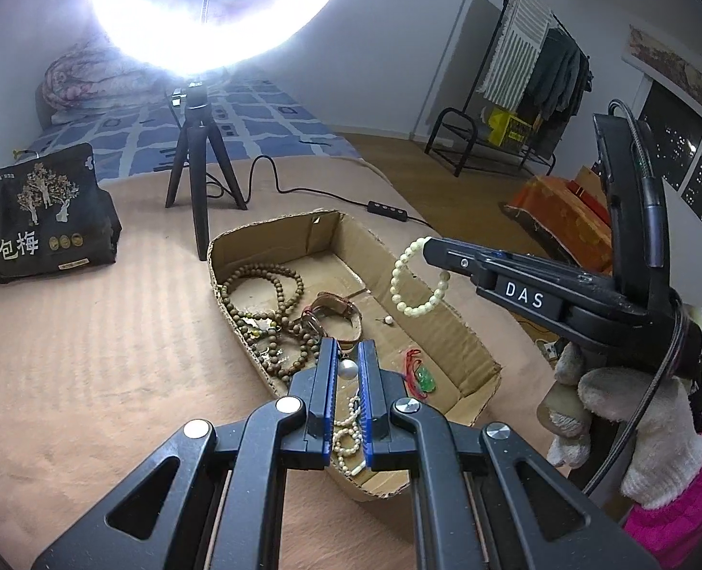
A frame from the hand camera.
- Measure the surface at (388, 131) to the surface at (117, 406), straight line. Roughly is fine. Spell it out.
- two hundred twelve centimetres
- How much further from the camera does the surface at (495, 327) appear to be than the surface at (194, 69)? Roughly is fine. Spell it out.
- sixteen centimetres
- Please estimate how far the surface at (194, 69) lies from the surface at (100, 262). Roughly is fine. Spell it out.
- twenty-five centimetres
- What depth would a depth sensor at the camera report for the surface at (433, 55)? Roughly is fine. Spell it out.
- one hundred forty-eight centimetres
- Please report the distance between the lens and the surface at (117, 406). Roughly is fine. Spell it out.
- eighteen centimetres
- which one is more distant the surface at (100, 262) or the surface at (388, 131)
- the surface at (388, 131)
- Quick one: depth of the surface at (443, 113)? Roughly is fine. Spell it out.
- one hundred sixty centimetres
